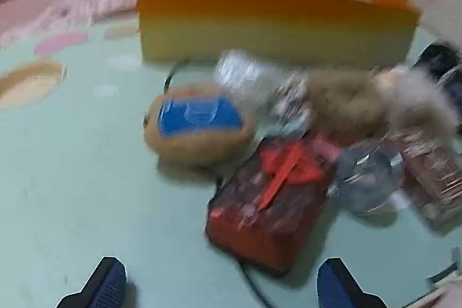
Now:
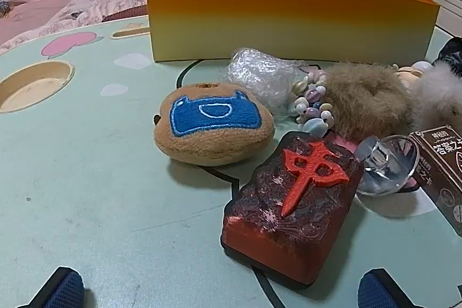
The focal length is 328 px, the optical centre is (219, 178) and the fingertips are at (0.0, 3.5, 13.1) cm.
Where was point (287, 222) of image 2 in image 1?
[263, 216]
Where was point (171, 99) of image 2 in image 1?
[160, 103]
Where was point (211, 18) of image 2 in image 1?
[199, 23]
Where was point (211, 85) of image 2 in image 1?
[196, 90]
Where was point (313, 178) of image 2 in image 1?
[288, 178]
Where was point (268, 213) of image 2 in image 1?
[246, 208]
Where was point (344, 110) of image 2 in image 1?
[322, 113]
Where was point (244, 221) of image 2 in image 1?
[225, 215]
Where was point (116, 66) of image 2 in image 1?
[107, 67]
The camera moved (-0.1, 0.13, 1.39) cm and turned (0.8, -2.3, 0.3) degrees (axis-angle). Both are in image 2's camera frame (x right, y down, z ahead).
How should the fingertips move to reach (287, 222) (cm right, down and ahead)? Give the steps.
Same point in image 1: (263, 216)
Lens distortion: small
Corrected for the turn = (263, 216) rotated by (-0.8, 2.3, -0.3) degrees = (277, 221)
Parallax in x = 277 - 287 = -10 px
Pixels from centre = 277 - 219 = 58 px
Depth = (focal length · move right - pixels from centre · move ahead) / parallax = (328 · (-0.1) - 58 · 1.39) / (-10) = (-32.8 - 80.62) / (-10) = -113.42 / (-10) = 11.3 cm
Right of the camera = (x - centre x) · depth / focal length = (287 - 219) · 11.3 / 328 = 2.3 cm
Down from the camera = (y - centre y) · depth / focal length = (222 - 178) · 11.3 / 328 = 1.5 cm
From the fingertips = (right, down, depth) - fingertips = (2.3, 1.5, 11.3) - (0.0, 3.5, 13.1) = (2.3, -2.0, -1.8) cm
Would closing now pinch that exact spot? no
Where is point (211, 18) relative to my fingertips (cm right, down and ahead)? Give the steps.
Same point in image 1: (199, 23)
Lens distortion: significant, but it mostly cancels in the depth
Corrected for the turn = (199, 23) rotated by (-0.8, 2.3, -0.3) degrees = (211, 29)
Parallax in y = 29 - 18 = 11 px
Pixels from centre = 29 - 178 = -149 px
Depth = (focal length · move down - pixels from centre · move ahead) / parallax = (328 · 0.13 - (-149) · 1.39) / 11 = (42.64 - (-207.11)) / 11 = 249.75 / 11 = 22.7 cm
Right of the camera ≈ -0.6 cm
Down from the camera ≈ -12.0 cm
From the fingertips = (right, down, depth) - fingertips = (-0.6, -12.0, 22.7) - (0.0, 3.5, 13.1) = (-0.6, -15.5, 9.6) cm
Would closing now pinch that exact spot? no
